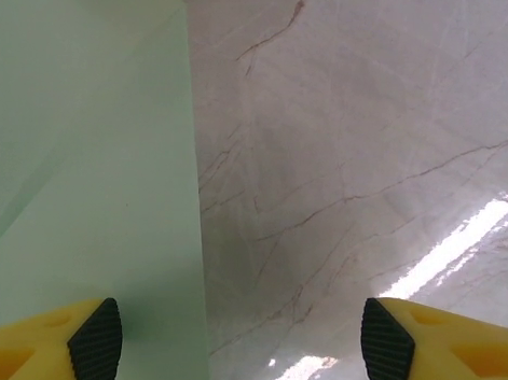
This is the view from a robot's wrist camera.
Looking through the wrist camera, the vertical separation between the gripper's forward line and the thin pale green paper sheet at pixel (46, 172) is 1.9 cm up.
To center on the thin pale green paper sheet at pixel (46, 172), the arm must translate left.
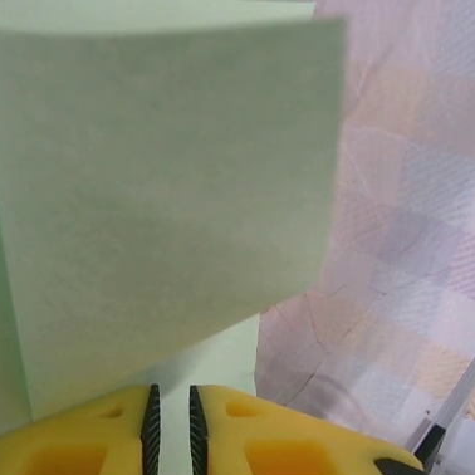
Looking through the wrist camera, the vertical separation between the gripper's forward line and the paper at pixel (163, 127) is 5.4 cm up.
